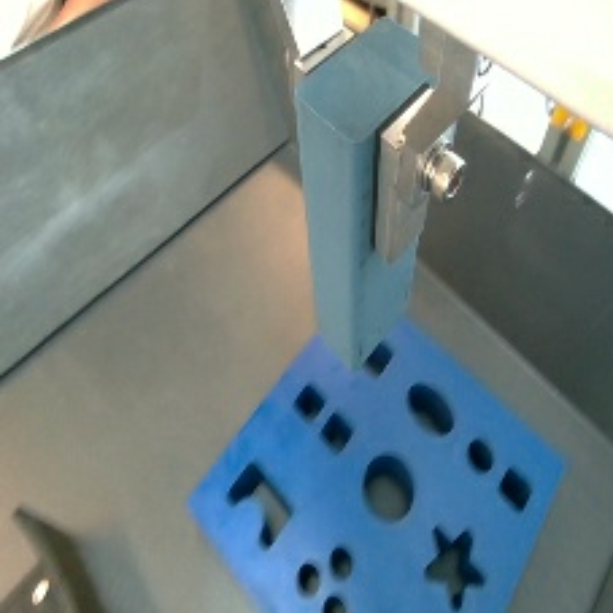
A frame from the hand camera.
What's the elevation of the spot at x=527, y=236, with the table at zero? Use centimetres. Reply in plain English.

Measured up from the table, the spot at x=527, y=236 is at 9.7 centimetres.

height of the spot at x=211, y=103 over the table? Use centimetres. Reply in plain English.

The spot at x=211, y=103 is 7.6 centimetres above the table.

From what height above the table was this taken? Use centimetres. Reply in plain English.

The lens's height over the table is 40.5 centimetres.

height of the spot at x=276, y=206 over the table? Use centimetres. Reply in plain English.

Measured up from the table, the spot at x=276, y=206 is at 0.0 centimetres.

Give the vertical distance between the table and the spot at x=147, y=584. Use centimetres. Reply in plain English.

Measured up from the table, the spot at x=147, y=584 is at 0.0 centimetres.

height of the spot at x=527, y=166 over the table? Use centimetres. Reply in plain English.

Measured up from the table, the spot at x=527, y=166 is at 14.2 centimetres.

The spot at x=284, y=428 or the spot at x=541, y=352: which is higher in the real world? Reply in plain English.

Of the spot at x=284, y=428 and the spot at x=541, y=352, the spot at x=284, y=428 is higher.

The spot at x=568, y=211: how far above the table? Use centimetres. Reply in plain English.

The spot at x=568, y=211 is 13.3 centimetres above the table.

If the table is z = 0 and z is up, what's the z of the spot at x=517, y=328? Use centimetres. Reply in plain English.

Relative to the table, the height of the spot at x=517, y=328 is 2.1 centimetres.

